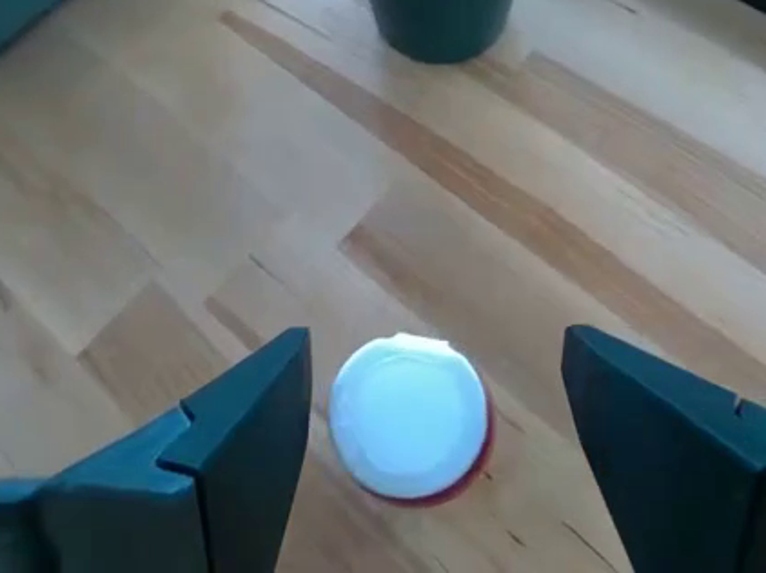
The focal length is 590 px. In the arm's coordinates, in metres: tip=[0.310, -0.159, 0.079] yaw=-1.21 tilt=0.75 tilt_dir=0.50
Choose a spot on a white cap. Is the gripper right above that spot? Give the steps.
White cap: at (407, 401)
Spot straight below the gripper: (449, 345)
Error right in the image ≈ -0.006 m
Error up in the image ≈ -0.011 m
Image right, in the arm's axes = (cos(yaw), sin(yaw)) = (cos(-1.21), sin(-1.21)) = (0.353, -0.936)
Image up, in the arm's axes = (-sin(yaw), cos(yaw)) = (0.936, 0.353)
Move = error right × image right + error up × image up = -0.006 × (0.353, -0.936) + (-0.011) × (0.936, 0.353) = (-0.012, 0.002) m
New position = tip + move = (0.310, -0.159) + (-0.012, 0.002) = (0.298, -0.157) m
Length of the move = √((-0.012)² + 0.002²) = 0.012 m
Lined up (within 0.02 m)? 0.012 < 0.02, so yes
